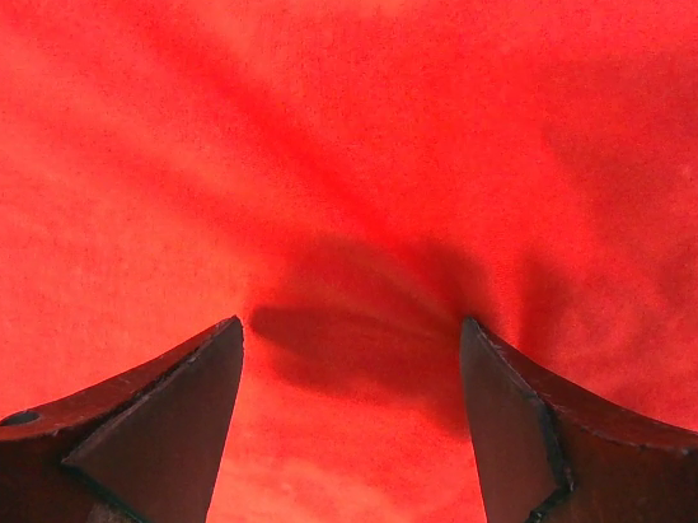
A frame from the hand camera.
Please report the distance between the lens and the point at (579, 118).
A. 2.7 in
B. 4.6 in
B
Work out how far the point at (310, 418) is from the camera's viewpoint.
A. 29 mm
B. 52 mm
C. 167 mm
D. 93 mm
C
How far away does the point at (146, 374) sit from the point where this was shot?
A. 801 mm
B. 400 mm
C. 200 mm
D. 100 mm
D
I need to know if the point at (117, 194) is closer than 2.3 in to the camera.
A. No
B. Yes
A
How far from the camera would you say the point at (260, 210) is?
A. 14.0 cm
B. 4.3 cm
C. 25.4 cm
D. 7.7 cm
A
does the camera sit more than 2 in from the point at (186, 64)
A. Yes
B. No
A
